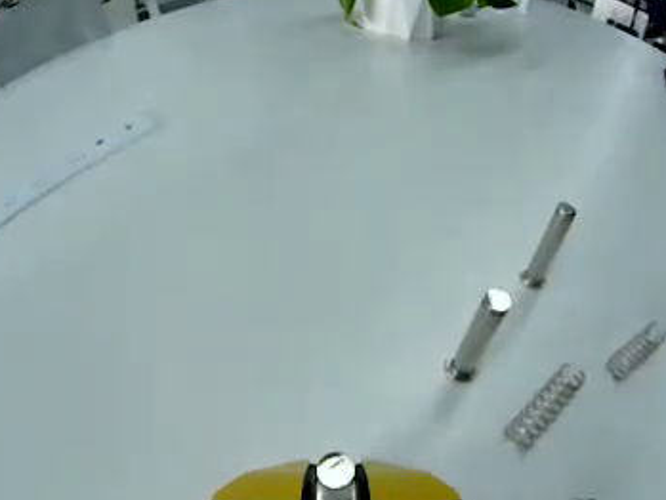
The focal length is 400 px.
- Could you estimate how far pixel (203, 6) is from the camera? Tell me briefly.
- It's roughly 844 millimeters from the lens.
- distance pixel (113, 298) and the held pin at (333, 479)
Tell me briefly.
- Around 181 millimeters, point to point.
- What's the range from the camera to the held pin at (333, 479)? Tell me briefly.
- Around 102 millimeters.
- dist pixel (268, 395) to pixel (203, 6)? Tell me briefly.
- Close to 997 millimeters.
